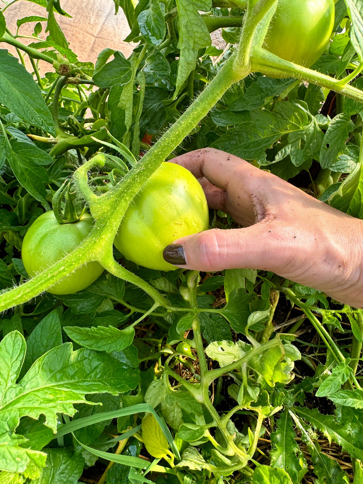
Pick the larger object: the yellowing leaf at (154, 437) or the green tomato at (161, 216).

the green tomato

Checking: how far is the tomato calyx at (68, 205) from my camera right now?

32.4 cm

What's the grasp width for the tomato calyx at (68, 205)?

2.6 cm

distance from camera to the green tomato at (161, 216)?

31.3 cm

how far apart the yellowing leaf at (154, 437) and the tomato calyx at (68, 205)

18.2 cm

